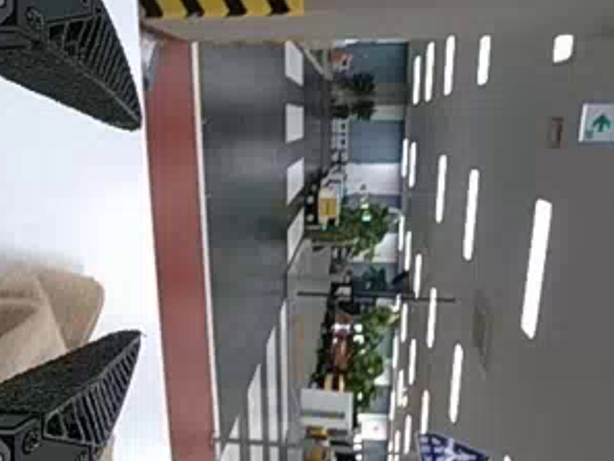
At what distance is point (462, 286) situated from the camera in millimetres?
6927

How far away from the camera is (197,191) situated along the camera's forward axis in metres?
3.026

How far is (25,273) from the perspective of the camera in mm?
339

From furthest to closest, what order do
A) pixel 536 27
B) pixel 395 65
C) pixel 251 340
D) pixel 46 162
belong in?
pixel 395 65
pixel 251 340
pixel 536 27
pixel 46 162

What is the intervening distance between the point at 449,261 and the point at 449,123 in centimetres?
249.6

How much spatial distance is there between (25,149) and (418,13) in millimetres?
1984

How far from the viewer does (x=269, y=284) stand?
566.0 centimetres

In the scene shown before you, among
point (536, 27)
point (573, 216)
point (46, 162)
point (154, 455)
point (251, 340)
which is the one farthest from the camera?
point (251, 340)

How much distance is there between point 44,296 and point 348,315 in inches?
591.73

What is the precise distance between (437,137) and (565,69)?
5.746 metres

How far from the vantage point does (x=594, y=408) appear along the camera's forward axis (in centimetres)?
302.1

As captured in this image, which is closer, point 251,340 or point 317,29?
point 317,29

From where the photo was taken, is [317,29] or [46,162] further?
[317,29]

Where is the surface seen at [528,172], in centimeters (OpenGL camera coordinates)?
(215.0, 56.3, -430.5)

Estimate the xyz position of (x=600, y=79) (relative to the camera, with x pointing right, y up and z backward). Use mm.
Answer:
(2019, 1039, -3024)

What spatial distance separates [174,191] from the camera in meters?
2.631

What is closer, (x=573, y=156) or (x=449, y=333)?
(x=573, y=156)

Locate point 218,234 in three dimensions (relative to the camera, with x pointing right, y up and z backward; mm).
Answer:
(-690, -32, -3503)

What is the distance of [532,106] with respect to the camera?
4.227m

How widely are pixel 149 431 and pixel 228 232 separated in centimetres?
324.2

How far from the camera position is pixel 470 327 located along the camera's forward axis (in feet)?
20.820

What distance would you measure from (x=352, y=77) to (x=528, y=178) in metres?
11.364

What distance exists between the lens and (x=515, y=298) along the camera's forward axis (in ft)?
14.980
